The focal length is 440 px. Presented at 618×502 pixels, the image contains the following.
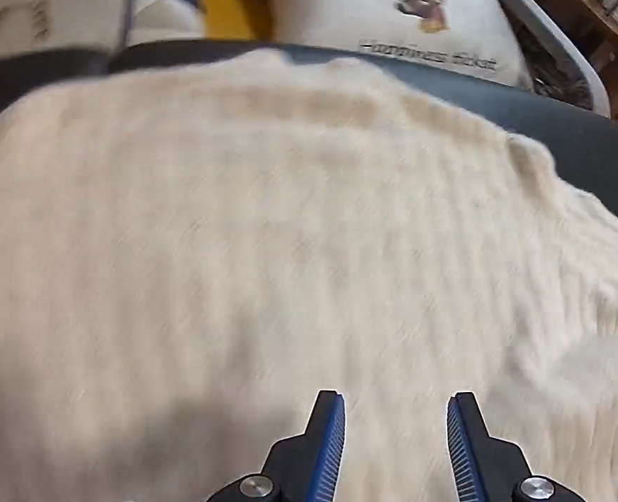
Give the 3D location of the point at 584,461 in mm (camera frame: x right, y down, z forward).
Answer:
(158, 124, 197)

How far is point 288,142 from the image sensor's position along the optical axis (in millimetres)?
278

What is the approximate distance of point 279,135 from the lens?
280 mm

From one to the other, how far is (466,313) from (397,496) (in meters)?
0.119

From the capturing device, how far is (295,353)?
210 mm

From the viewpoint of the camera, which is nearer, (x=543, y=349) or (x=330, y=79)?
(x=543, y=349)

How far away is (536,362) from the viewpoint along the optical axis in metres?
0.241

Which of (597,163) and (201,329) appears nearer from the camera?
(201,329)

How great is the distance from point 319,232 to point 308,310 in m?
0.049

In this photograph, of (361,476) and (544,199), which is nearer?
(361,476)

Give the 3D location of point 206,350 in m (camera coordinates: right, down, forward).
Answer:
(-0.049, 0.046, 0.198)

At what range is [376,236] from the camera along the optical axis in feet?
0.855

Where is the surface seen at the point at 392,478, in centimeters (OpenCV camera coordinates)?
(3.7, 10.9, 18.6)

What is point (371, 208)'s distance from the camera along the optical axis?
0.888 ft

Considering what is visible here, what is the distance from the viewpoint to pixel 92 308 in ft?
0.630

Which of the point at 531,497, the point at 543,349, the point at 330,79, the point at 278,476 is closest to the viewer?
the point at 531,497

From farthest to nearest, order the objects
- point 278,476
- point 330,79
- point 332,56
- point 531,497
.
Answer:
point 332,56, point 330,79, point 278,476, point 531,497

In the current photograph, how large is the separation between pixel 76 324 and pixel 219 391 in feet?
0.251

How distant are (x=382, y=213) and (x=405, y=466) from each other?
0.497ft

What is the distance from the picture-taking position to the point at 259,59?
0.309 meters

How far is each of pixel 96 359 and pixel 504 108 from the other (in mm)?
447

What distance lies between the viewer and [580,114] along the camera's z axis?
1.643ft

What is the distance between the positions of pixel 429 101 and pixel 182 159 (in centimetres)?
20.5
